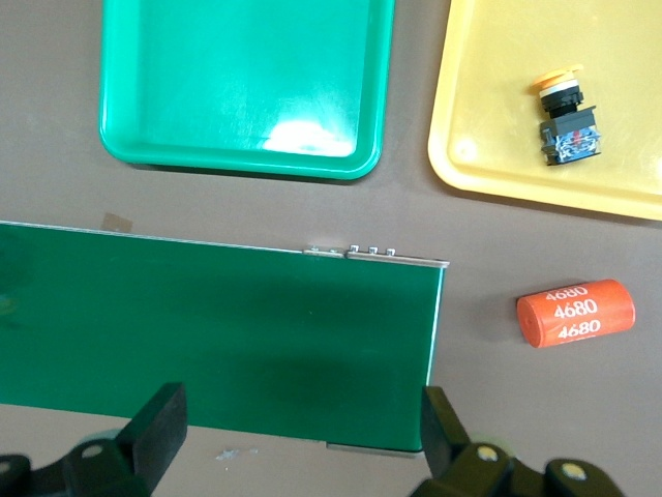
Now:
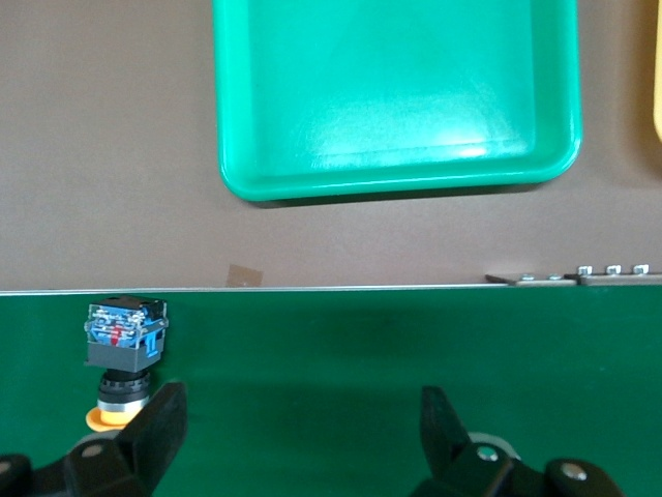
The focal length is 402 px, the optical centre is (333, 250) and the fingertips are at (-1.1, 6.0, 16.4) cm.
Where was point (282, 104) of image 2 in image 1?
[162, 83]
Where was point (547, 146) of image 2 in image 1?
[359, 153]
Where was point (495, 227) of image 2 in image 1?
[319, 209]
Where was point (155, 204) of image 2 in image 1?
[41, 151]
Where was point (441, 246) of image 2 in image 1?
[276, 219]
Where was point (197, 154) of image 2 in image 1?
[83, 113]
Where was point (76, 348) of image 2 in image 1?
out of view
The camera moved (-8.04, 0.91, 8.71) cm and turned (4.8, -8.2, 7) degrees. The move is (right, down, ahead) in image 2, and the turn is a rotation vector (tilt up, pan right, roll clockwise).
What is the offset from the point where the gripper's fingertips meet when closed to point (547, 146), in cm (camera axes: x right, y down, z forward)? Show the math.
Same point in image 1: (359, 153)
Lens distortion: small
Without the rotation = (359, 153) rotated by (-4.8, 8.2, -7) degrees = (407, 181)
Shift in x = 407 - 547 = -140 px
Pixels from centre = 407 - 333 = 74 px
Depth = (focal length · move right - pixels from centre · move ahead) / shift = (402 · (-8.04) - 74 · 8.71) / (-140) = (-3232.08 - 644.54) / (-140) = -3876.62 / (-140) = 27.7 cm
Right of the camera ≈ 14.9 cm
Down from the camera ≈ -7.2 cm
Offset = (right, down, depth) - fingertips = (14.9, -7.2, 27.7) - (-1.1, 6.0, 16.4) = (16.0, -13.2, 11.3) cm
Between the fingers? no
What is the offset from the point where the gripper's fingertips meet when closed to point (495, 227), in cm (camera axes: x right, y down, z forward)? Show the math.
Same point in image 1: (319, 209)
Lens distortion: small
Without the rotation = (319, 209) rotated by (-4.8, 8.2, -7) degrees = (374, 241)
Shift in x = 374 - 495 = -121 px
Pixels from centre = 374 - 333 = 41 px
Depth = (focal length · move right - pixels from centre · move ahead) / shift = (402 · (-8.04) - 41 · 8.71) / (-121) = (-3232.08 - 357.11) / (-121) = -3589.19 / (-121) = 29.7 cm
Right of the camera = (x - centre x) · depth / focal length = (495 - 333) · 29.7 / 402 = 12.0 cm
Down from the camera = (y - centre y) · depth / focal length = (227 - 250) · 29.7 / 402 = -1.7 cm
Offset = (right, down, depth) - fingertips = (12.0, -1.7, 29.7) - (-1.1, 6.0, 16.4) = (13.1, -7.7, 13.3) cm
Between the fingers? no
